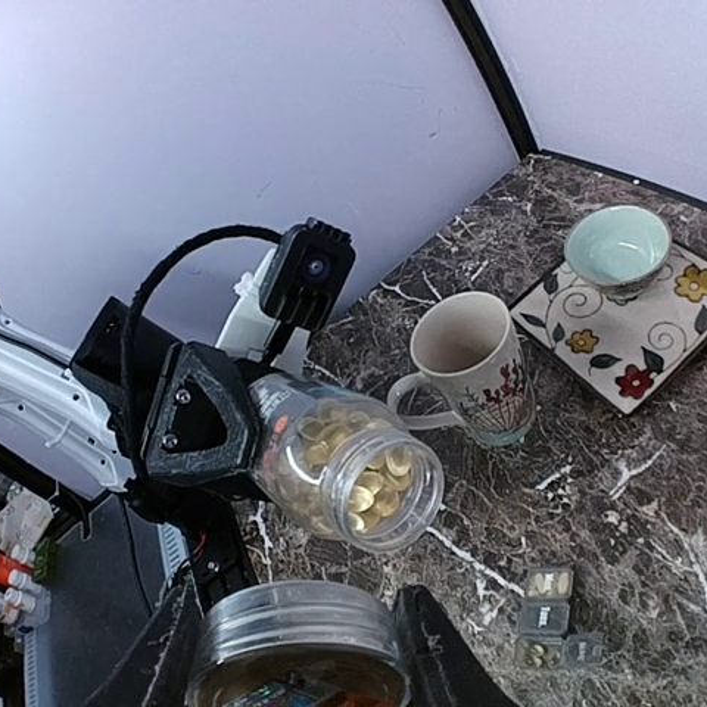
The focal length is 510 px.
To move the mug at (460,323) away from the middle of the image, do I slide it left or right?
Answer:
right
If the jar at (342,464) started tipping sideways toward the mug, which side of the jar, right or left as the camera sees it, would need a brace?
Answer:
right
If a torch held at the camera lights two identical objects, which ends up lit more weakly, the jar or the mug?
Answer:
the mug
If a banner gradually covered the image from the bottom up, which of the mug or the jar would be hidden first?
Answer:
the jar
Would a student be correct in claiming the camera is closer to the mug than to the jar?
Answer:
no
